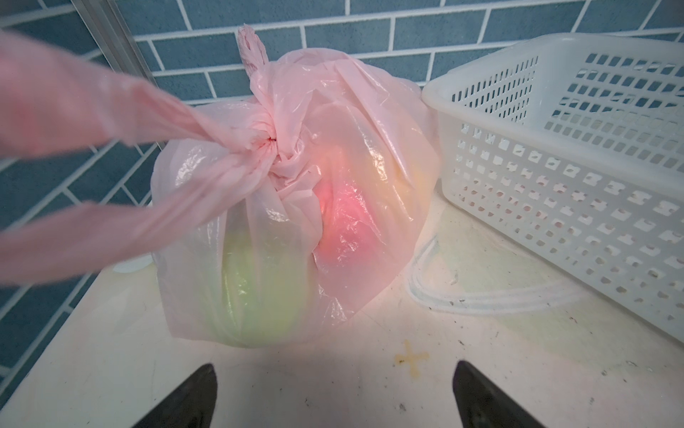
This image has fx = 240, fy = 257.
finger-to-knot near (272, 147) gap: 111 millimeters
